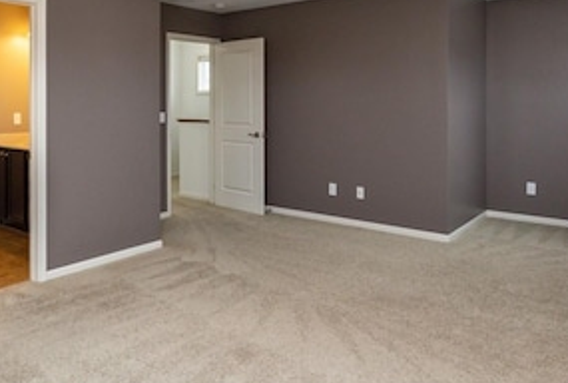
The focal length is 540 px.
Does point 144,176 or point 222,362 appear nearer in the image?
point 222,362

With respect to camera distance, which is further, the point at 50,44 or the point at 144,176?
the point at 144,176

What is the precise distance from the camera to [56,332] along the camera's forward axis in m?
3.09

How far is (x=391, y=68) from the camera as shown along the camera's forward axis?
5442 mm

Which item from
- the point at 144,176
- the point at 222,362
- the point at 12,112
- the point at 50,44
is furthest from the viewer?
the point at 12,112

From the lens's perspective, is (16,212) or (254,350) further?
(16,212)

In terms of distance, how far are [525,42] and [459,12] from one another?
111 cm

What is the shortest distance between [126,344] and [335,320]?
49.5 inches

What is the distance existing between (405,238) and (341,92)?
1.62 meters

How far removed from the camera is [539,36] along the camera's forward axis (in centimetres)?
595

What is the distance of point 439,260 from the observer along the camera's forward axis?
4810mm

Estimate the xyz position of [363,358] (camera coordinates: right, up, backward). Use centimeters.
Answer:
(39, -84, -299)

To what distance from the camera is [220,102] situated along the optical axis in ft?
21.9

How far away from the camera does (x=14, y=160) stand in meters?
5.02

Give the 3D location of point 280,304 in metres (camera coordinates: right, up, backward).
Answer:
(-0.05, -0.72, -3.69)

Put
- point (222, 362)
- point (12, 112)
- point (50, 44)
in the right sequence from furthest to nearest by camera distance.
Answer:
point (12, 112) → point (50, 44) → point (222, 362)

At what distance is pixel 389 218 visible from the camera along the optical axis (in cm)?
570

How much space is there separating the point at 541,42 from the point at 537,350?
3.88 m

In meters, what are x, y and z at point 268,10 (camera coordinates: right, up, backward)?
(-0.21, 2.14, -6.25)

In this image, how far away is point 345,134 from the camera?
5863 millimetres

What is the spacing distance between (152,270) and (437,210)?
8.94 feet

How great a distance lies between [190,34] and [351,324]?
4150 millimetres
